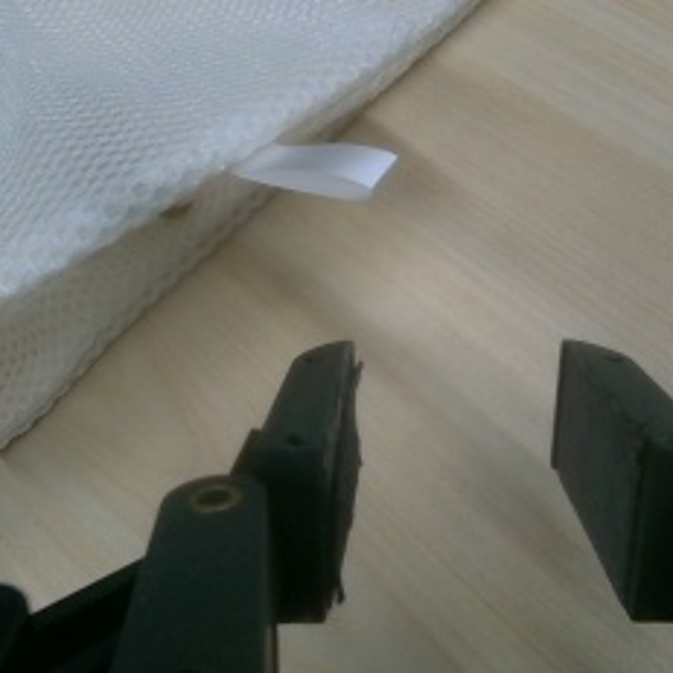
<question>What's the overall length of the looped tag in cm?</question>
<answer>3.9 cm</answer>
